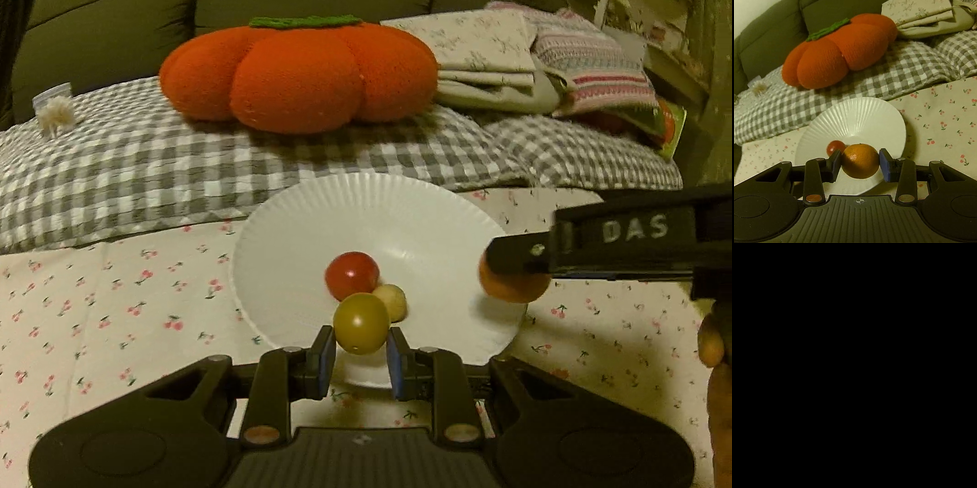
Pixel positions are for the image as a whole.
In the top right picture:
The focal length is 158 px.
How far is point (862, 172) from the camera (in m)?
0.120
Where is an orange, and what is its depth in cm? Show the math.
Pixel: (860, 160)
Endpoints: (860, 143), (860, 179)
Span in the image = 179 − 143 = 36 px
Actual span ≈ 3.0 cm
Depth = focal length × actual span / span in the image = 158 × 3.0 / 36 = 13.2 cm
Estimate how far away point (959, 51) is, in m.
0.327
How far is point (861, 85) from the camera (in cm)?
36.7
